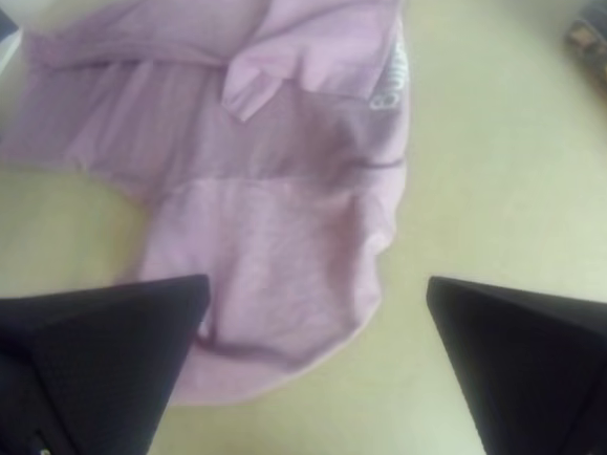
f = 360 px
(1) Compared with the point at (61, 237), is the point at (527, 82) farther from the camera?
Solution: No.
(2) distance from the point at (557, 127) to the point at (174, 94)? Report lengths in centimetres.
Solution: 30.4 cm.
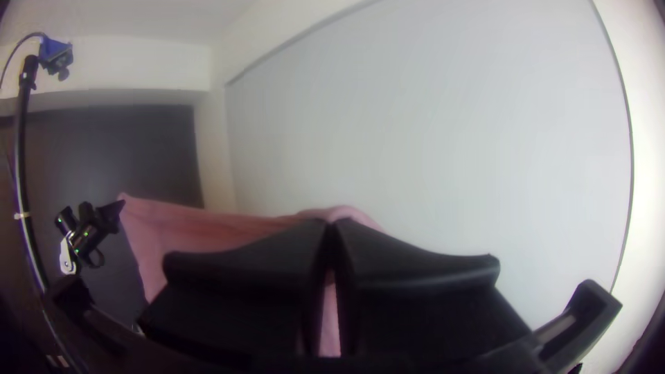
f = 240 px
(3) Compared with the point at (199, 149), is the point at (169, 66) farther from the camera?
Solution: No.
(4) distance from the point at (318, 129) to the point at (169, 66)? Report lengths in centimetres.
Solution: 120.1 cm.
